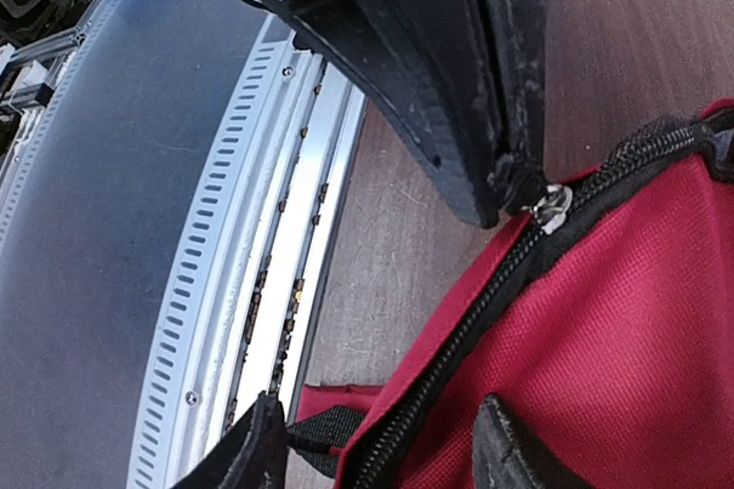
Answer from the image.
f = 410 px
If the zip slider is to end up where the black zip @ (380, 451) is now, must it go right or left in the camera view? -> left
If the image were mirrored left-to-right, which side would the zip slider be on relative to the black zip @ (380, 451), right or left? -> left
